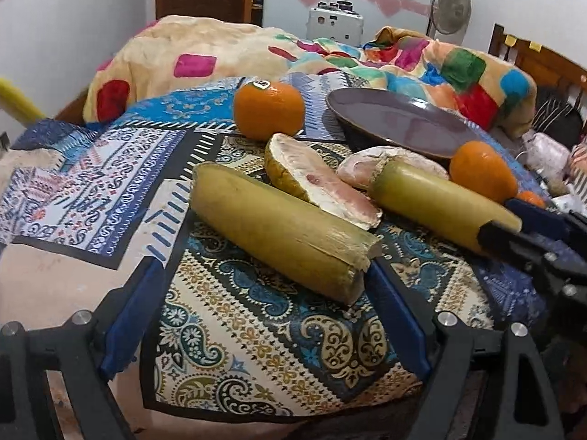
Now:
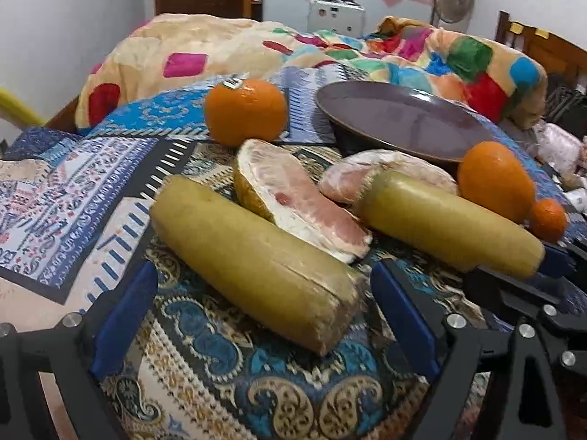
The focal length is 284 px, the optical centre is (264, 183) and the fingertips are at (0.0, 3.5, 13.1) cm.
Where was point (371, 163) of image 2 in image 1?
[379, 156]
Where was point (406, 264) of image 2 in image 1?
[411, 236]
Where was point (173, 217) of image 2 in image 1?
[215, 195]
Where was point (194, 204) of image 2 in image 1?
[233, 185]
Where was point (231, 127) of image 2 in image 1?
[261, 122]
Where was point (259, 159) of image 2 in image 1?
[287, 149]
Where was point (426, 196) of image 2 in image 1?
[426, 182]
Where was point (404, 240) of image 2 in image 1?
[409, 217]
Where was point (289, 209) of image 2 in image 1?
[319, 187]
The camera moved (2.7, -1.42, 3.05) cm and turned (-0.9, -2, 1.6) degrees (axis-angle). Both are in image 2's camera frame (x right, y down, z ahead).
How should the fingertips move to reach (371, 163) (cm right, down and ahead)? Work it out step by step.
Same point in image 1: (379, 156)
Lens distortion: too large to triangulate
Depth by eye ~ 17.5 cm
Right of the camera ~ 7.0 cm
Down from the camera ~ -1.3 cm
From the fingertips = (right, down, depth) - fingertips = (7.0, -1.3, 17.5) - (0.0, 3.5, 13.1) = (7.0, -4.8, 4.4) cm
Would the fingertips close on that exact spot? no
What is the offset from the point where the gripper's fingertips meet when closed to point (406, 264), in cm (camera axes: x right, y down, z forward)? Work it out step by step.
Same point in image 1: (411, 236)
Lens distortion: too large to triangulate
Depth by eye ~ 13.2 cm
Right of the camera ~ 7.5 cm
Down from the camera ~ 4.3 cm
From the fingertips = (right, down, depth) - fingertips = (7.5, 4.3, 13.2) - (0.0, 3.5, 13.1) = (7.5, 0.8, 0.1) cm
Would the fingertips close on that exact spot? no
